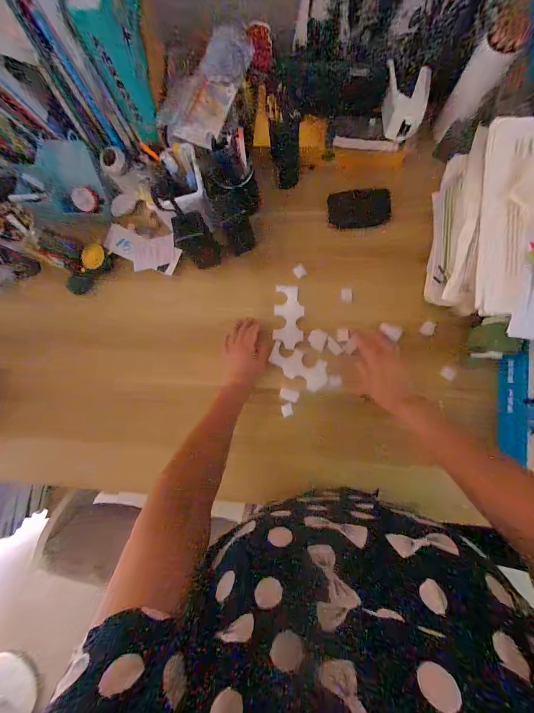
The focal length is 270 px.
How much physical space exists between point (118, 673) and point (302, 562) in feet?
0.467

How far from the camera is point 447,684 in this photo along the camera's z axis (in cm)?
16.1

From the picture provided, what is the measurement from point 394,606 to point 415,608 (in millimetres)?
14

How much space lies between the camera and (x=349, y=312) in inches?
21.68

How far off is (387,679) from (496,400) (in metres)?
0.484

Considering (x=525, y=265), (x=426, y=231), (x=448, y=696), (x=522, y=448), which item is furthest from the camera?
(x=426, y=231)

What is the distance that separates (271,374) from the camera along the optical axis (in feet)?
1.799

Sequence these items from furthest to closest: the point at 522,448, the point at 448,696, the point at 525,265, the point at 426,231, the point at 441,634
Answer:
the point at 426,231, the point at 522,448, the point at 525,265, the point at 441,634, the point at 448,696

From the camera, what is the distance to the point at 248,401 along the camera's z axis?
523 mm

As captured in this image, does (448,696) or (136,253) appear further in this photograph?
(136,253)

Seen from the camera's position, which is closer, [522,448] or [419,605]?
[419,605]

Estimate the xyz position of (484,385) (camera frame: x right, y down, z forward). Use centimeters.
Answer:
(40.5, 5.4, 49.7)

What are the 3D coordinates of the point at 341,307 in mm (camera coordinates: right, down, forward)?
(154, -101, 555)

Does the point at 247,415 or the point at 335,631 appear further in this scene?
the point at 247,415

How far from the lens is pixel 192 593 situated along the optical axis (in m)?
0.219

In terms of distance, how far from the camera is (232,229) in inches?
20.46

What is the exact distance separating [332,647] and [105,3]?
0.808 meters

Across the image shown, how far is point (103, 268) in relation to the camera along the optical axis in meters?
0.600

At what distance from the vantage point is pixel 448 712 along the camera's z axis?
151 mm

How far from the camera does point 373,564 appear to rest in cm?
23.0

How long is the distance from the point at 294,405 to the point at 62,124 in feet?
2.410

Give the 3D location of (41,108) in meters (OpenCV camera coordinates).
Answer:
(-0.429, -0.473, 0.510)

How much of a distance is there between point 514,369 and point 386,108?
0.537 m
